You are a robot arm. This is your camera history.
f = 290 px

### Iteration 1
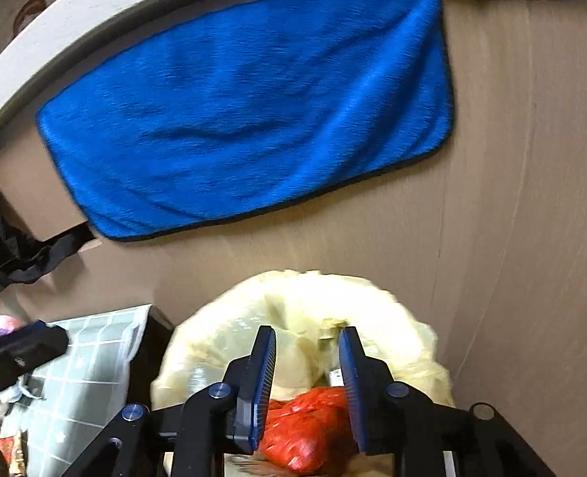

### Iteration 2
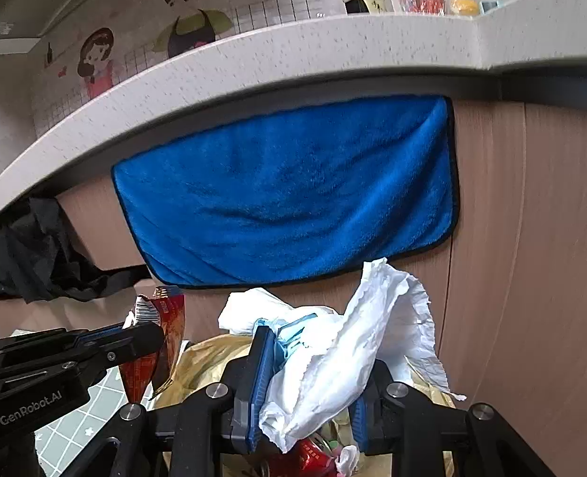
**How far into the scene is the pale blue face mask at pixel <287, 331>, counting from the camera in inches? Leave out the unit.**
4.6

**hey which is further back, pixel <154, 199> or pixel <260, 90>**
pixel <154, 199>

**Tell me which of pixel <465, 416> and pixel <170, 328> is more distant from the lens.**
pixel <170, 328>

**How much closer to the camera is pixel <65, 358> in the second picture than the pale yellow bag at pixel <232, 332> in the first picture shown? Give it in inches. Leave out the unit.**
6.3

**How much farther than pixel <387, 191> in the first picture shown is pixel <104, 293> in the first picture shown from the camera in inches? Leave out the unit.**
1.7

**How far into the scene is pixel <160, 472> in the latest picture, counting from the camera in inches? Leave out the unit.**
2.2

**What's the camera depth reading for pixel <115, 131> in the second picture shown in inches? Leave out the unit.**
9.7

